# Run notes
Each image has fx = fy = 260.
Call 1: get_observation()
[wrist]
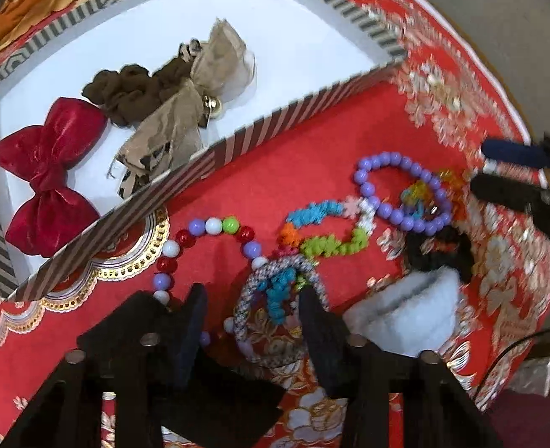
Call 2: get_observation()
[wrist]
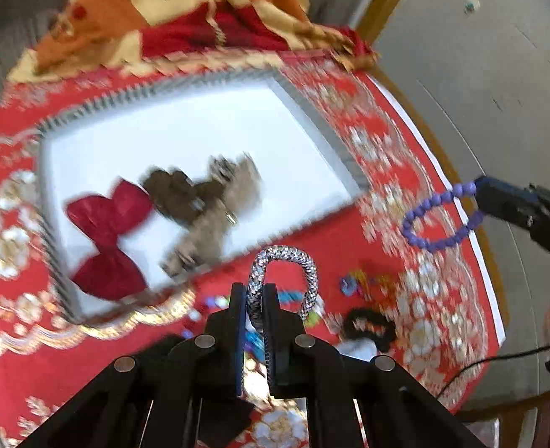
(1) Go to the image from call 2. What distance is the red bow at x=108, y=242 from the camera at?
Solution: Approx. 183 mm.
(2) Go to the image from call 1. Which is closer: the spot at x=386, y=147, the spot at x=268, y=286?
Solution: The spot at x=268, y=286.
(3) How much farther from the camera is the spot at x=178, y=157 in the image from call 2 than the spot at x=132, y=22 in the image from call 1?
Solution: 96 mm.
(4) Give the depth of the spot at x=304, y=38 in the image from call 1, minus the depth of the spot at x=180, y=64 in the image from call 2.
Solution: -142 mm.
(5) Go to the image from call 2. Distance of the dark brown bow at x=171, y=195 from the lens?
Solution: Approx. 217 mm.
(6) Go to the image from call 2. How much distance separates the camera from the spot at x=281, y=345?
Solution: Approx. 82 mm.
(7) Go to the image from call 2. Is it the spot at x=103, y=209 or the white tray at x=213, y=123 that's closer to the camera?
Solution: The spot at x=103, y=209.
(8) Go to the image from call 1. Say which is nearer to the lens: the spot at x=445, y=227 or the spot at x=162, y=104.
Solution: The spot at x=162, y=104.
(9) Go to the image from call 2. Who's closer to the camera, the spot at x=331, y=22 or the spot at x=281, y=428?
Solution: The spot at x=281, y=428.
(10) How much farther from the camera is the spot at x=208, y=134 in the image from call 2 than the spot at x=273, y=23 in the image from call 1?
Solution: 99 mm.
